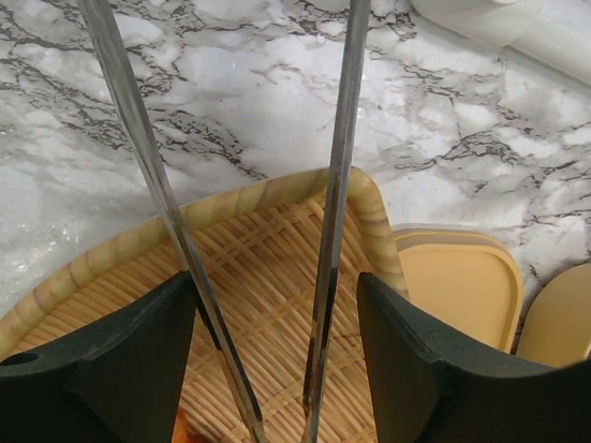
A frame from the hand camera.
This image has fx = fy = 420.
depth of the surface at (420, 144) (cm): 19
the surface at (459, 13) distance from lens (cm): 15
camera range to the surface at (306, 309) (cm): 18
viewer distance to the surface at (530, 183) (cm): 22
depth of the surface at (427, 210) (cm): 20
